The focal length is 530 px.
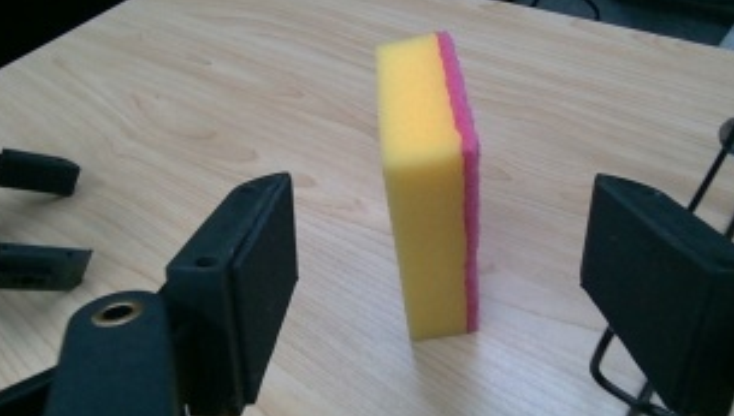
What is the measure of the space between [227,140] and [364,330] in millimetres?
175

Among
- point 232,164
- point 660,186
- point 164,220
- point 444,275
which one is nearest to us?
point 444,275

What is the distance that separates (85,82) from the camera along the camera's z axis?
0.432 metres

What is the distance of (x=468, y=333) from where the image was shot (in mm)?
229

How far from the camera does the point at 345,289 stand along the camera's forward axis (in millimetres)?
256

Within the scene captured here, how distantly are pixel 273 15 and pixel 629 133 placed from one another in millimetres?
313

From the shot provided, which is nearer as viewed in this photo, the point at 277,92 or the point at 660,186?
the point at 660,186

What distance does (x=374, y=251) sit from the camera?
0.883 ft

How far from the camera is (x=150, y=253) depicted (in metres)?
0.295

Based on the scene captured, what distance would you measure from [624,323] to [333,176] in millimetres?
235

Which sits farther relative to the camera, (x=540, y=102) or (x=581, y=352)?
(x=540, y=102)

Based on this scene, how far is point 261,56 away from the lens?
41.7 centimetres

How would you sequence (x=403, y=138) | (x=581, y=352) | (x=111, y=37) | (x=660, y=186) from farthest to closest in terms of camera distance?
(x=111, y=37) > (x=660, y=186) > (x=581, y=352) > (x=403, y=138)

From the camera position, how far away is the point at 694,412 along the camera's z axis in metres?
0.075

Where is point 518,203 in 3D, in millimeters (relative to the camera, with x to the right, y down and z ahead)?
(81, -3, 275)

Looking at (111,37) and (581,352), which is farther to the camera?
(111,37)

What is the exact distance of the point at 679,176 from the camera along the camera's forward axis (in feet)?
0.881

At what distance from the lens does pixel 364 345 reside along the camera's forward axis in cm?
23.5

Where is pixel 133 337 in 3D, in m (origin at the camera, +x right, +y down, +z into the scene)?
(-0.027, 0.015, 0.064)

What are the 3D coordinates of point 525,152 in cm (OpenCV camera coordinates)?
(9.3, -3.2, 29.8)

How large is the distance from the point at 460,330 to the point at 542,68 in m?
0.209

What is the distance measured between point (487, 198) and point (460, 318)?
85 millimetres
